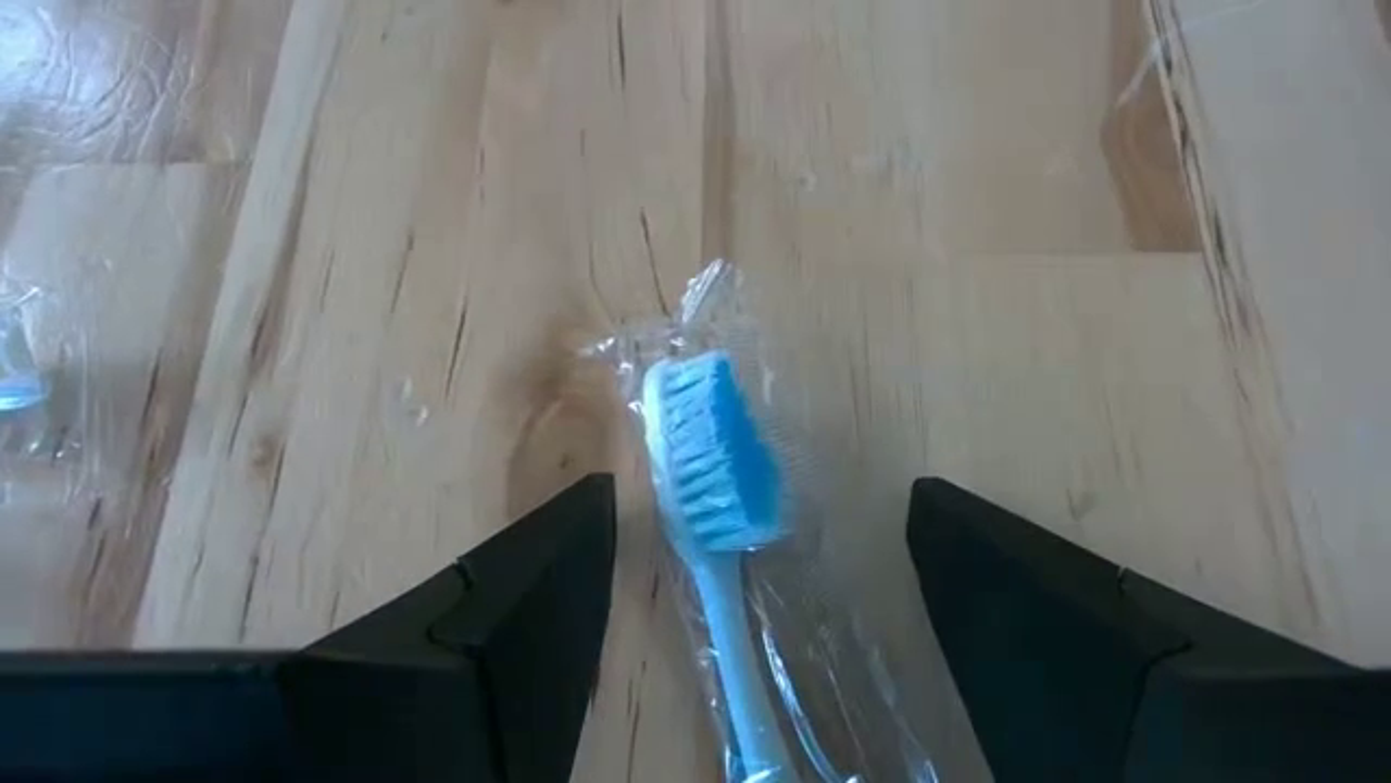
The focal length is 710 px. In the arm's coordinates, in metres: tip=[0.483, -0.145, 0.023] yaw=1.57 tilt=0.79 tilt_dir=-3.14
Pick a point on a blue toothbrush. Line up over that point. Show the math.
Blue toothbrush: at (713, 470)
Where the gripper would land: (764, 520)
Error right in the image: about -0.008 m
Error up in the image: about 0.004 m
Image right, in the arm's axes = (cos(yaw), sin(yaw)) = (cos(1.57), sin(1.57)) = (0.001, 1.000)
Image up, in the arm's axes = (-sin(yaw), cos(yaw)) = (-1.000, 0.001)
Move = error right * image right + error up * image up = -0.008 * (0.001, 1.000) + 0.004 * (-1.000, 0.001) = (-0.004, -0.008) m
Goal = tip + move = (0.483, -0.145) + (-0.004, -0.008) = (0.479, -0.153) m
Distance to move = sqrt((-0.004)^2 + (-0.008)^2) = 0.009 m
Lined up before moving (within 0.02 m)? 0.009 < 0.02, so yes
